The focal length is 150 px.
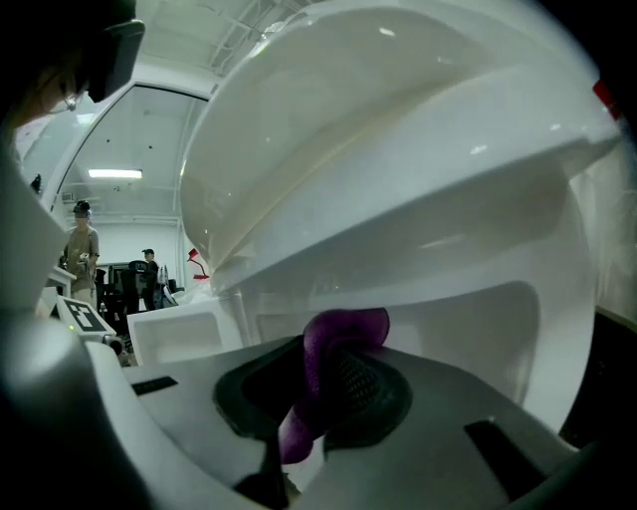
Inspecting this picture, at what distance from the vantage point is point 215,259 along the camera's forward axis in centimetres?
11.2

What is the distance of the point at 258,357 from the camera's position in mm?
64

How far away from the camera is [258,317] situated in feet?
0.56

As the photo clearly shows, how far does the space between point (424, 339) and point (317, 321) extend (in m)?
0.20

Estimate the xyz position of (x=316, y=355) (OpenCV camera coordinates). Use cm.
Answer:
(-0.2, 6.4, 8.7)

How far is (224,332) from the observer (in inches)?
6.67

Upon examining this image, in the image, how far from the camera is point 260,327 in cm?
16.9

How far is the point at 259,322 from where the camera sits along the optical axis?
0.17m

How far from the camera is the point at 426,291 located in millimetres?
63

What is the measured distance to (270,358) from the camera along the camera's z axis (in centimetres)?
6.6

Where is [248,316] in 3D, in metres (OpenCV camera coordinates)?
(-0.092, 0.077, 0.178)

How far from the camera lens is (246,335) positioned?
0.572ft

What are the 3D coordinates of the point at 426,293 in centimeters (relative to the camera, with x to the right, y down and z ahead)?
(5.2, 1.8, 6.4)
